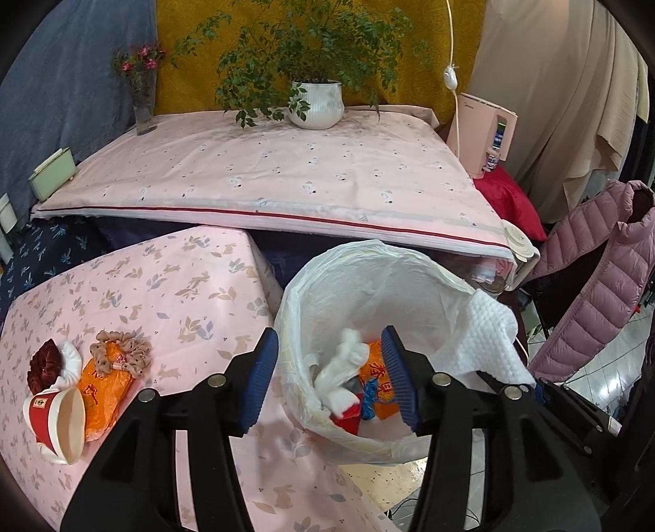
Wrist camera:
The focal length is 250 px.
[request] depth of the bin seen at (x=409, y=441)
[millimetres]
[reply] 165mm
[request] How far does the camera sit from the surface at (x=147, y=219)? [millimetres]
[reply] 367mm
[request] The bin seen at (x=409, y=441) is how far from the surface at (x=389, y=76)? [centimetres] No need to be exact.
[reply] 62cm
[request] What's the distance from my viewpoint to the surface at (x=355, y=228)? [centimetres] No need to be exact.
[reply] 35cm
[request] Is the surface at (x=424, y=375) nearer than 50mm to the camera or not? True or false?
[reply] false
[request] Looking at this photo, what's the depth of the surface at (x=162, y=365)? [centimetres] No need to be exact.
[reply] 21cm
